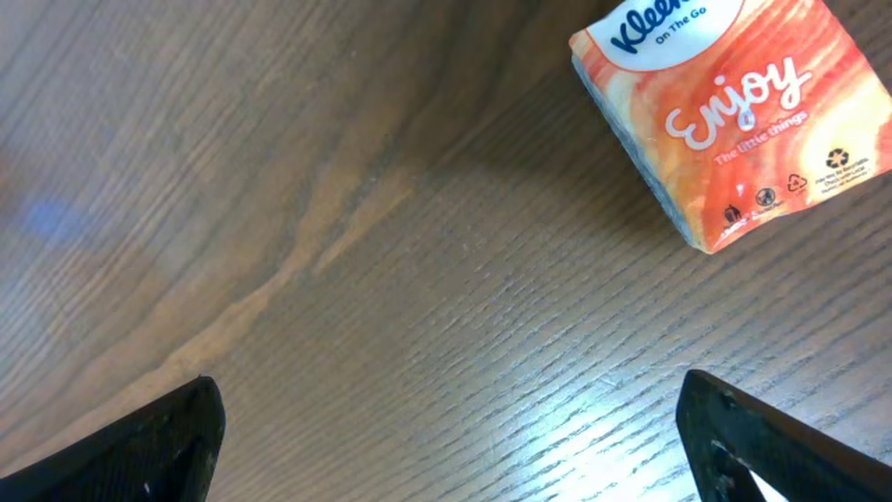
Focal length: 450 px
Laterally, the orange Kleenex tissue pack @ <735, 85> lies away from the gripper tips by 0.072 meters to the right.
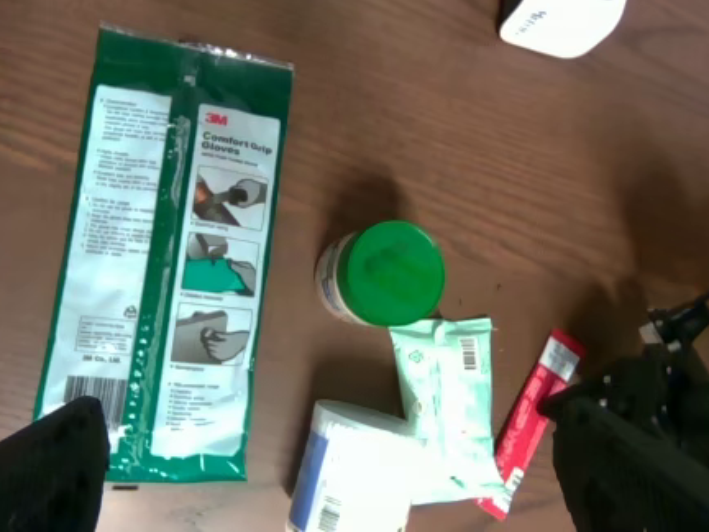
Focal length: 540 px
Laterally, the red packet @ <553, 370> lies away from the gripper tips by 0.187 meters to the right.
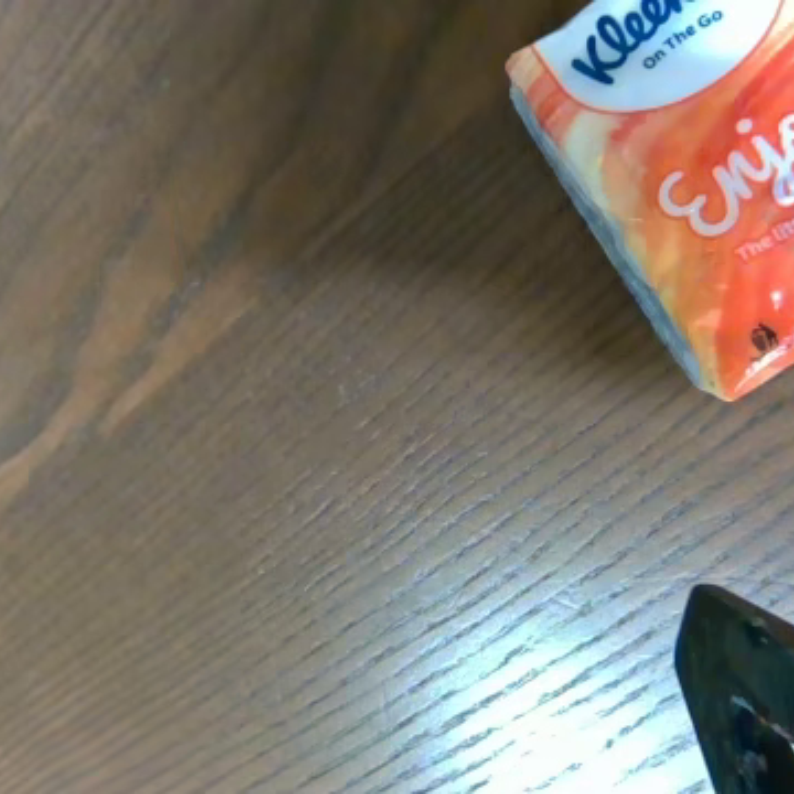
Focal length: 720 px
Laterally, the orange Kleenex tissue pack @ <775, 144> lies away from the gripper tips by 0.073 meters to the right.
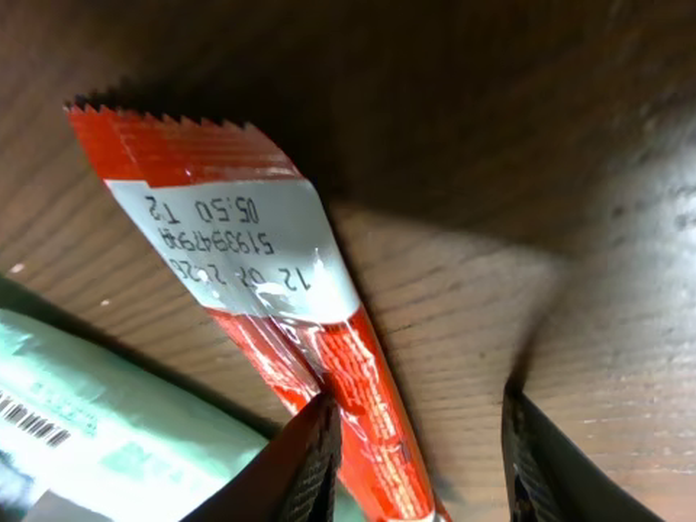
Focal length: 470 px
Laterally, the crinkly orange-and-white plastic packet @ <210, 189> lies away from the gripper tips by 0.027 meters to the left.
